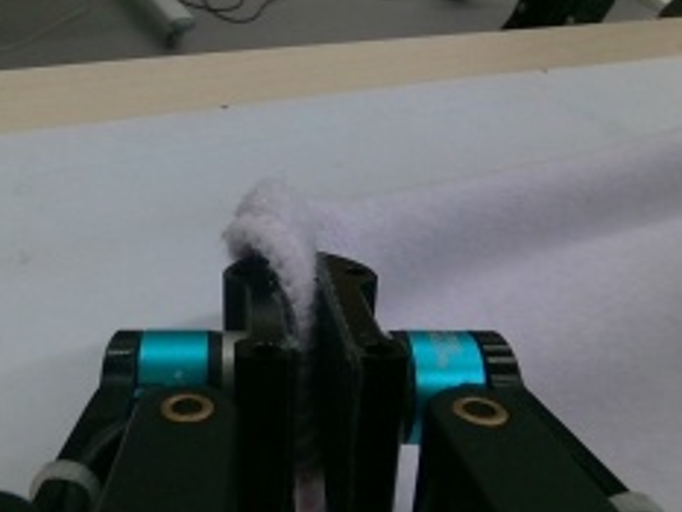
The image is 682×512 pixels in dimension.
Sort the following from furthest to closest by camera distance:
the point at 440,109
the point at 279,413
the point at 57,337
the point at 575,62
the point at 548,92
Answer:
the point at 575,62 → the point at 548,92 → the point at 440,109 → the point at 57,337 → the point at 279,413

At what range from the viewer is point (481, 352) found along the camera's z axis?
9.2cm

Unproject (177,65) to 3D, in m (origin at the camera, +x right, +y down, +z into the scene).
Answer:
(-0.081, -0.094, 0.308)

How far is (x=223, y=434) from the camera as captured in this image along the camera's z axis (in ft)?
0.22

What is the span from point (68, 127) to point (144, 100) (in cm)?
4.3

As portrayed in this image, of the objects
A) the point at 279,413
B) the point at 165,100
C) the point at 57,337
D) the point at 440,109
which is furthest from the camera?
the point at 440,109

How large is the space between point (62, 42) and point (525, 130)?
139.1 cm

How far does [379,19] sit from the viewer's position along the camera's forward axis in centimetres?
198.3

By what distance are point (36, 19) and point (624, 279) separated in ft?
5.20

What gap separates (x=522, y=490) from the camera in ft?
0.21

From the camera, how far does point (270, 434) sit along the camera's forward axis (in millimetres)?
80

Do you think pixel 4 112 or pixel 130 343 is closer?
pixel 130 343

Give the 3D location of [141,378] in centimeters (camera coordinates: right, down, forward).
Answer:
(-2.7, 1.7, 8.2)

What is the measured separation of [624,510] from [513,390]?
2.2cm

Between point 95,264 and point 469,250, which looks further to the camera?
point 469,250

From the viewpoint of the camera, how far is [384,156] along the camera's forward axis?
0.914ft

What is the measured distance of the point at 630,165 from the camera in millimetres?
268

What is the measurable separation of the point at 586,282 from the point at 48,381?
7.44 inches

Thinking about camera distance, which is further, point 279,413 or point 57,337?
point 57,337

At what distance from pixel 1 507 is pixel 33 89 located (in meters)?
0.25

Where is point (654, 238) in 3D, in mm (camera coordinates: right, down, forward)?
(120, -6, 272)

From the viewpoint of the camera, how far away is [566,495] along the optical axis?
0.211ft

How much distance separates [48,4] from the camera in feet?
4.99
